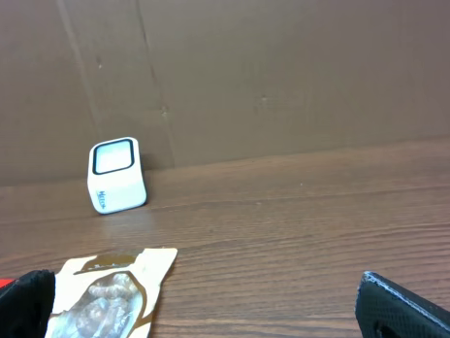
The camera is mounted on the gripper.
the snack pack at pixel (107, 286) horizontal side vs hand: left
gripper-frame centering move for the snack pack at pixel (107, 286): 4 in left / 7 in down
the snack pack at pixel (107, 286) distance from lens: 13 in
